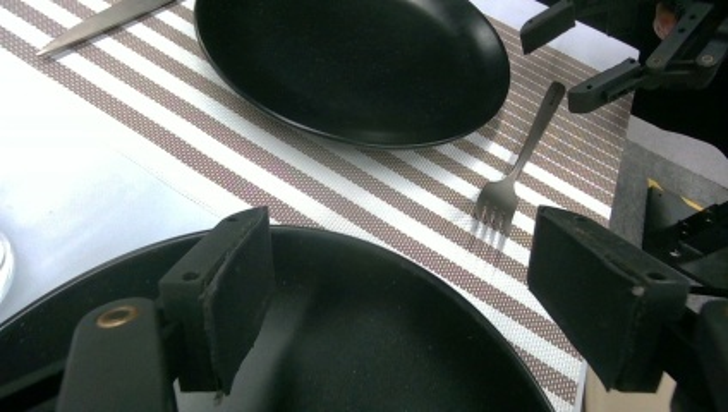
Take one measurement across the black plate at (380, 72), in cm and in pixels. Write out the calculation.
Physical size: about 18.8 cm
Opposite edges: (218, 73), (509, 73)
Apparent size = 509 - 218 = 291 px
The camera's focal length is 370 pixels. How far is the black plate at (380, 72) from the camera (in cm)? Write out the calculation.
Depth = focal length * physical size / apparent size = 370 * 18.8 / 291 = 23.9 cm
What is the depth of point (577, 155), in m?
0.269
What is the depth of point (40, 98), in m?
0.199
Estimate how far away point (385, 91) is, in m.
0.249
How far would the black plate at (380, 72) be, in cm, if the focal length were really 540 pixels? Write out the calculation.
Depth = focal length * physical size / apparent size = 540 * 18.8 / 291 = 34.9 cm
